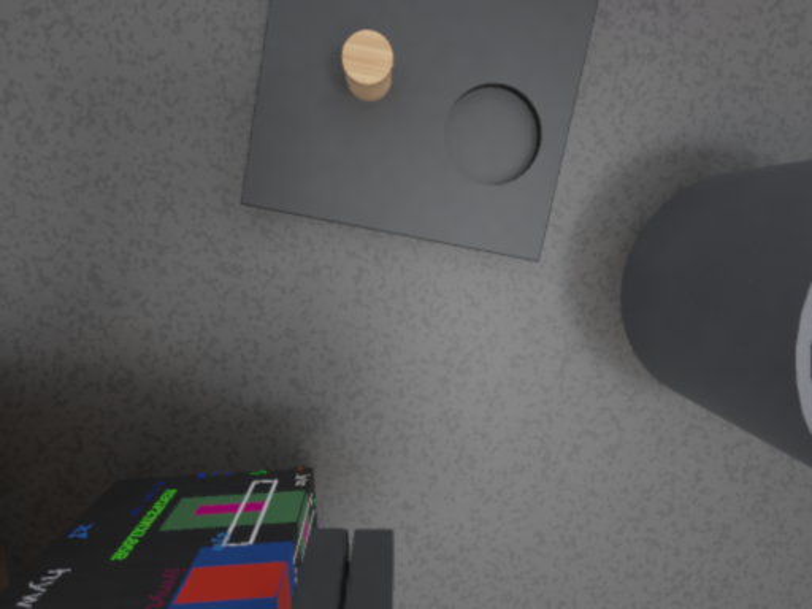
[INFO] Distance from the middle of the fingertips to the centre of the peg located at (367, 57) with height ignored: 123 millimeters
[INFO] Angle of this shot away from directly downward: 9 deg
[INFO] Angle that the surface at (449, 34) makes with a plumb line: 90 deg
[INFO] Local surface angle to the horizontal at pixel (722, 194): 90 deg
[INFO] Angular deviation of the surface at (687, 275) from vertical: 0 deg
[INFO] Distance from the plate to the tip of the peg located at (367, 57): 19 millimeters
